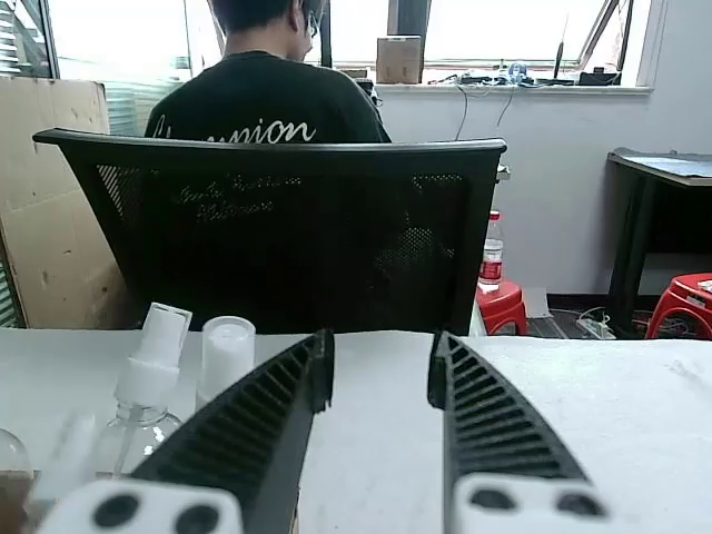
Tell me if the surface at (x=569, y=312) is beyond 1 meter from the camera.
yes
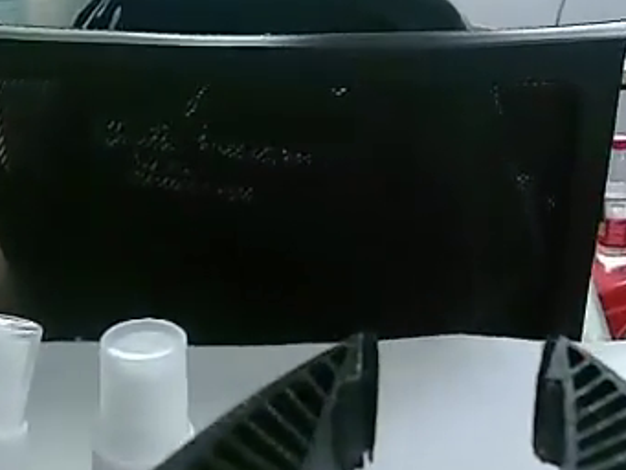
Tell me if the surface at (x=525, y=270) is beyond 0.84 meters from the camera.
no
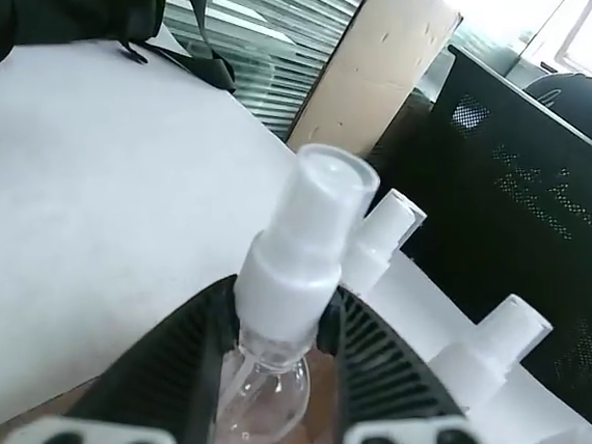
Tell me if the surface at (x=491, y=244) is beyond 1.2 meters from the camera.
no
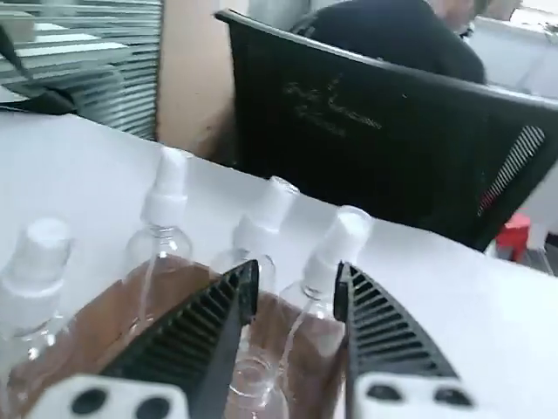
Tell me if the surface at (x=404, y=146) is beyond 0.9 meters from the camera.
no
